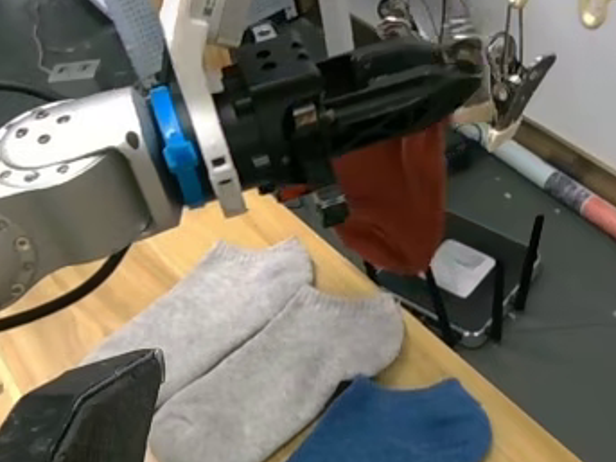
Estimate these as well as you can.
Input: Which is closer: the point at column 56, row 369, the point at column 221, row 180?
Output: the point at column 221, row 180
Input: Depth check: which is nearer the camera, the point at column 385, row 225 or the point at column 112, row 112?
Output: the point at column 112, row 112
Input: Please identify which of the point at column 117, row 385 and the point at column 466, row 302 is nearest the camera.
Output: the point at column 117, row 385
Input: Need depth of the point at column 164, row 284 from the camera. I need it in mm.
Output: 518 mm
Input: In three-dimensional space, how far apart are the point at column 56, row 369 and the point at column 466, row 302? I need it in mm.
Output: 811 mm
